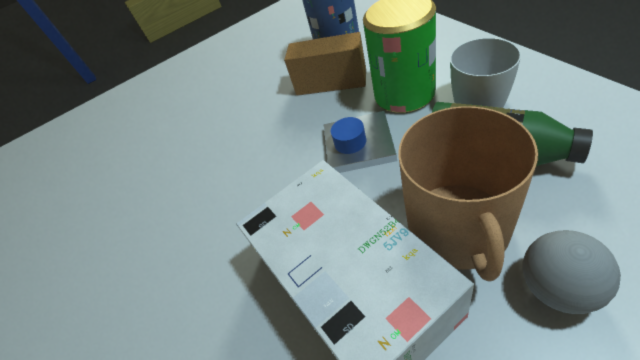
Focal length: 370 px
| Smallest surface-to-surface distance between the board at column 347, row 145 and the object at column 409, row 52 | 0.7 cm |
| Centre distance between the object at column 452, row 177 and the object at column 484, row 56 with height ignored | 16.7 cm |
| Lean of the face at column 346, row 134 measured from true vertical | 89 degrees |
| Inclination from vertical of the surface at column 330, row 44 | 90 degrees |
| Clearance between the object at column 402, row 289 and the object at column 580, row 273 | 4.4 cm |
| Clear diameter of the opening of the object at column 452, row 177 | 8.8 cm |
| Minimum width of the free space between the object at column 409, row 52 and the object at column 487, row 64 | 1.7 cm |
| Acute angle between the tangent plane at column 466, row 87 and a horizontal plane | 86 degrees |
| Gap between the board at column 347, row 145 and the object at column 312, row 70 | 6.7 cm |
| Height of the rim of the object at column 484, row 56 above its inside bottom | 5.4 cm |
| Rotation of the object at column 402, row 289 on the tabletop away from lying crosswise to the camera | 53 degrees |
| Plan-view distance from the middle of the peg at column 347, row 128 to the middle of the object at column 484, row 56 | 15.4 cm |
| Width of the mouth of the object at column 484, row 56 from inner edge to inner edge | 6.4 cm |
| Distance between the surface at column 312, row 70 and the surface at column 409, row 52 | 14.3 cm |
